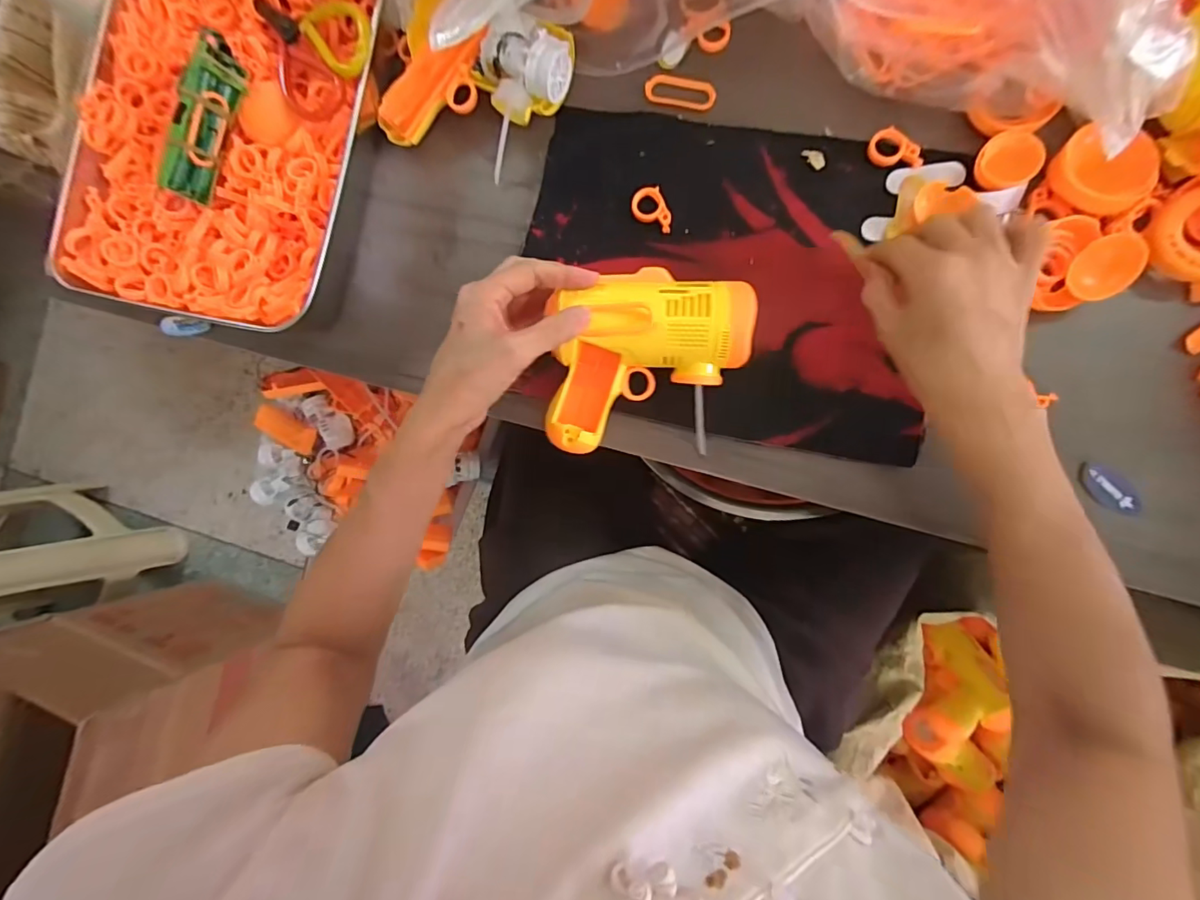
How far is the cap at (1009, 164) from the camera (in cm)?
33.9
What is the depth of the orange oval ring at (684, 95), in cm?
38.9
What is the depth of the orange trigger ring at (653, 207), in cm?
38.4
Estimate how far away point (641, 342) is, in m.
0.316
